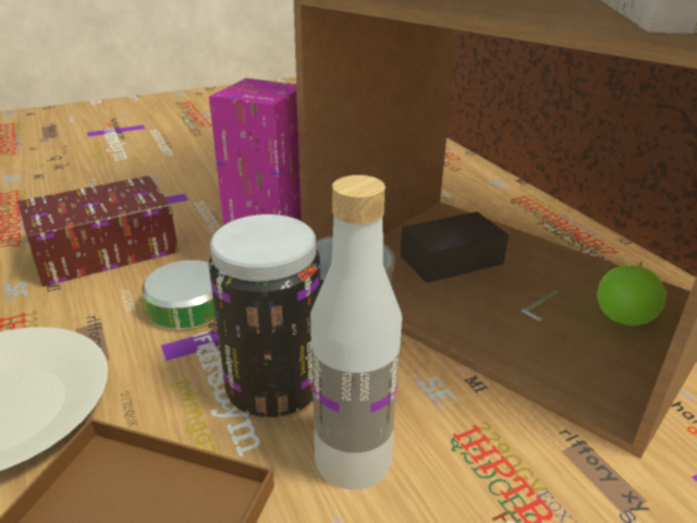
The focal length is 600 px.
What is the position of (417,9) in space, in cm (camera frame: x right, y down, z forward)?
(5.2, -19.0, 44.9)

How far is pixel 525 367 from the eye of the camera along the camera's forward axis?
54.3 cm

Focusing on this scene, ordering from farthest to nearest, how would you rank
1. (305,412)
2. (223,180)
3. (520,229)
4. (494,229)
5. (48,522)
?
(520,229) > (494,229) > (223,180) > (305,412) > (48,522)

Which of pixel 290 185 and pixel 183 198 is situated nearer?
pixel 290 185

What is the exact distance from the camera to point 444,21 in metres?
0.432

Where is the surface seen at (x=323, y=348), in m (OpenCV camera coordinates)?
(-0.016, 0.055, 0.380)

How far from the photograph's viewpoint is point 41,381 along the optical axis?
0.528 metres

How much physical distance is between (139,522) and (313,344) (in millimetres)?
175

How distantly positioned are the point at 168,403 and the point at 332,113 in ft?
1.034

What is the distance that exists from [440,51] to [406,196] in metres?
0.177

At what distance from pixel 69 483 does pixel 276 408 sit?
0.160m

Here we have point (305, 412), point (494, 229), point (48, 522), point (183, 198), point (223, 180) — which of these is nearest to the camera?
point (48, 522)

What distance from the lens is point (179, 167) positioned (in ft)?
3.112

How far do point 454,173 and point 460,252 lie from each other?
0.311m

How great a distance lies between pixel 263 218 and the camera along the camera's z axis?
47.8cm

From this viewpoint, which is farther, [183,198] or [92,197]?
[183,198]

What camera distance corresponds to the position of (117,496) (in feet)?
1.413

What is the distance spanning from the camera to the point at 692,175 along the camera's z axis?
0.665 meters

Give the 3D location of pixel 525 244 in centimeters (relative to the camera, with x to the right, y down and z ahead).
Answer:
(21.7, -2.1, 73.3)

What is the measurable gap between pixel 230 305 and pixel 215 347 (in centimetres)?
15.2

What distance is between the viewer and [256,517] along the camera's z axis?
0.415m

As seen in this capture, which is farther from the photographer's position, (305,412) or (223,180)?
(223,180)

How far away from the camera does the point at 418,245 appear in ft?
2.157
